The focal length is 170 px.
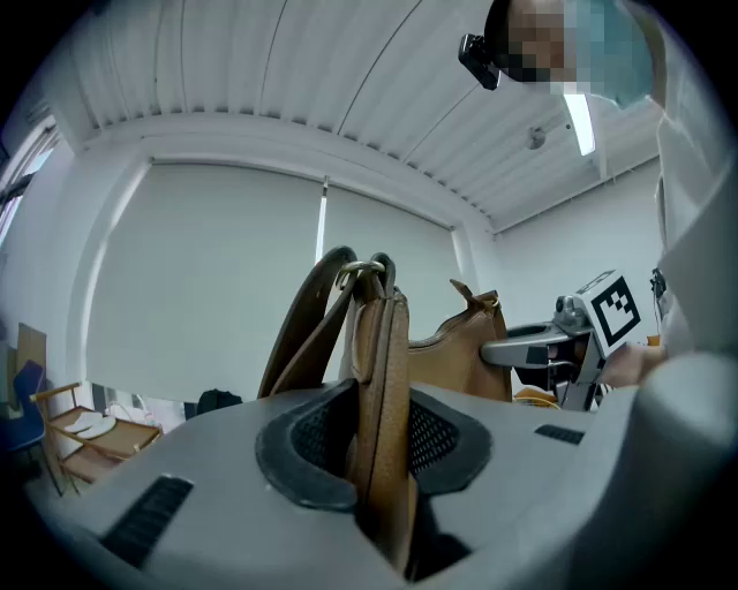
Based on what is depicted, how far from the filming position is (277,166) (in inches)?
48.56

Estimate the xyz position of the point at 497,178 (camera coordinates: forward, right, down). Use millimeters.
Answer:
(1787, 1724, -1570)

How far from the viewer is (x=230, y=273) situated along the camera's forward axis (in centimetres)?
97.1

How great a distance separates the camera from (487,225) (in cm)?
261.0

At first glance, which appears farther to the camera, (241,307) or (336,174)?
(336,174)

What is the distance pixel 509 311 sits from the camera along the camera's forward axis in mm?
2439

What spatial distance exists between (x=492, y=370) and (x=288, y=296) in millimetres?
1208

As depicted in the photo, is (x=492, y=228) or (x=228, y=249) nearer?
(x=228, y=249)

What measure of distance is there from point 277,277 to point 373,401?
125.2 cm

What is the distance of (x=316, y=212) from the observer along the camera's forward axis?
1.384 metres

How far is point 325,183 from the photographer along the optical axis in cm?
147.8

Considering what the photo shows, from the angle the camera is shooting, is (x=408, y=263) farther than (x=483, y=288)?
No

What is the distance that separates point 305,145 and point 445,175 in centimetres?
169.9

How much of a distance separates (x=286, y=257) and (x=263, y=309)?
0.409 m

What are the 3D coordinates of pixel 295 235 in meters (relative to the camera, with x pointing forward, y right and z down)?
(1.257, -0.582, -0.451)

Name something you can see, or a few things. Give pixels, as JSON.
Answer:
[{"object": "leather strap", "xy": [305, 331]}]

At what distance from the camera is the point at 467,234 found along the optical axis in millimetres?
2228

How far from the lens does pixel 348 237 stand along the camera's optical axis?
147.3 cm
